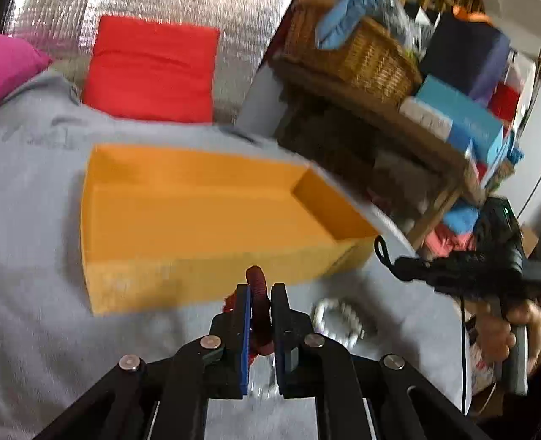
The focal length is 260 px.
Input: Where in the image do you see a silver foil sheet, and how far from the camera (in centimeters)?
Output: No silver foil sheet visible
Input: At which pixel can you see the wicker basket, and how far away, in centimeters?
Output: column 354, row 53, 58.9 centimetres
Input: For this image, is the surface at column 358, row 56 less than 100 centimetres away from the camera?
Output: Yep
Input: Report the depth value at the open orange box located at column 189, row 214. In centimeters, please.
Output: 32.4
